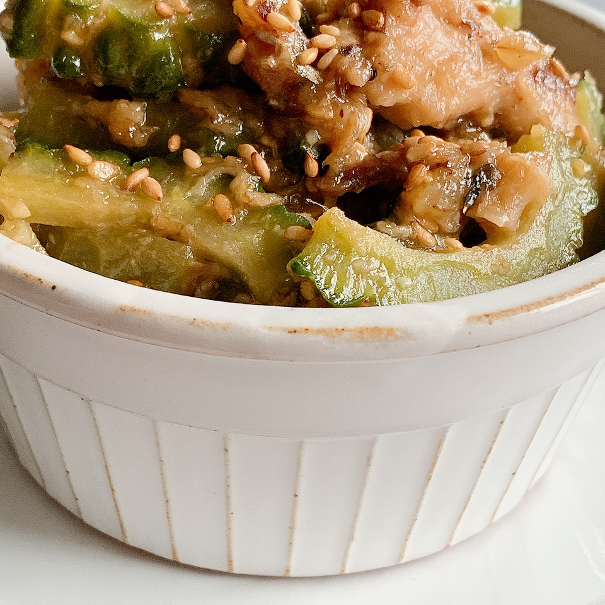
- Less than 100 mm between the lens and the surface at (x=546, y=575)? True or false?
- false
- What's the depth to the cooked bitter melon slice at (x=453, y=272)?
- 18.2 cm
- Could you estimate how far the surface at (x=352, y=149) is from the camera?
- 19.3 cm
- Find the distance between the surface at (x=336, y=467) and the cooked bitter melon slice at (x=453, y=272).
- 3.0 cm
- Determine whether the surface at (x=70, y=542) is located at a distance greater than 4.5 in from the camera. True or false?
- true
